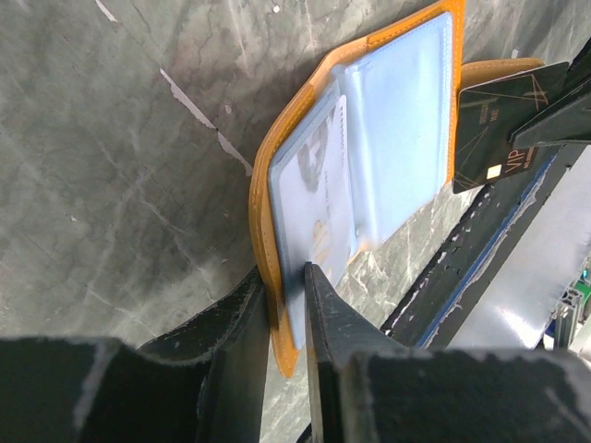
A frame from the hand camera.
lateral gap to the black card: Right by 11.0cm.
